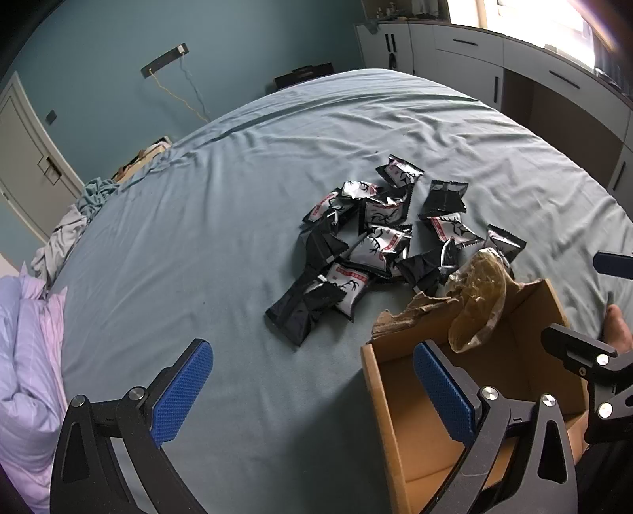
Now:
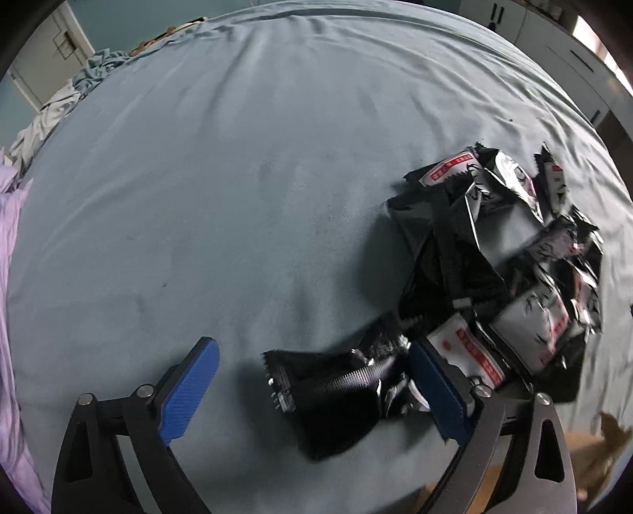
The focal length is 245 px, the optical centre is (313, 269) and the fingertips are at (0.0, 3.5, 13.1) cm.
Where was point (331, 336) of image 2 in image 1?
[281, 294]
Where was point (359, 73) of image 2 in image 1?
[277, 172]
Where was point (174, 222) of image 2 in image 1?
[201, 277]
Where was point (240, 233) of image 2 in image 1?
[234, 271]
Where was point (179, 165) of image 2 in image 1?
[195, 252]
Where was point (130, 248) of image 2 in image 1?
[180, 296]
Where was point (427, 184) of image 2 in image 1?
[313, 219]
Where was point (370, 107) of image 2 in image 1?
[284, 192]
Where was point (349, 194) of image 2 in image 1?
[279, 239]
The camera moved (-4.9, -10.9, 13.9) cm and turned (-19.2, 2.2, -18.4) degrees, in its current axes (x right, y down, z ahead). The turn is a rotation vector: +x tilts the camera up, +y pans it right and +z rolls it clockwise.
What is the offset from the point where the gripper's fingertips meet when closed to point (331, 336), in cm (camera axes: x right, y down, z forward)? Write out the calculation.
Same point in image 1: (281, 294)
Lens distortion: small
Without the rotation = (281, 294) rotated by (19.2, -2.2, 18.4) degrees = (277, 199)
Parallax in y = 199 - 336 = -137 px
Pixels from centre = 199 - 269 = -70 px
Depth = (focal length × move down - pixels from centre × move ahead) / parallax = (245 × (-10.9) - (-70) × 13.9) / (-137) = (-2670.5 - (-973)) / (-137) = -1697.5 / (-137) = 12.4 cm
Right of the camera = (x - centre x) × depth / focal length = (331 - 313) × 12.4 / 245 = 0.9 cm
Down from the camera = (y - centre y) × depth / focal length = (336 - 269) × 12.4 / 245 = 3.4 cm
Offset = (right, down, depth) - fingertips = (0.9, 3.4, 12.4) - (0.0, 3.5, 13.1) = (0.9, -0.1, -0.7) cm
Would closing now pinch that exact spot? yes
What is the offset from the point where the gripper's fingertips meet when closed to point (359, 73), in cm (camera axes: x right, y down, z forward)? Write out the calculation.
Same point in image 1: (277, 172)
Lens distortion: too large to triangulate
Depth ≈ 19.0 cm
Right of the camera ≈ 4.7 cm
Down from the camera ≈ -20.3 cm
Offset = (right, down, depth) - fingertips = (4.7, -20.3, 19.0) - (0.0, 3.5, 13.1) = (4.7, -23.8, 5.9) cm
Would closing now pinch that exact spot? no
